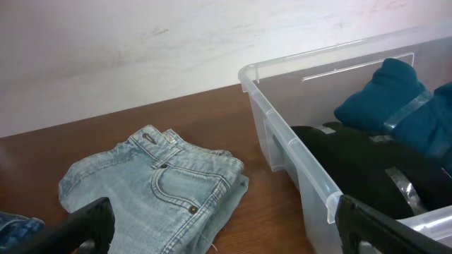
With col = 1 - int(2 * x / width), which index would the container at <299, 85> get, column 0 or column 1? column 0
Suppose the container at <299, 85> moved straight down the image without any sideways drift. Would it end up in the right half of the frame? yes
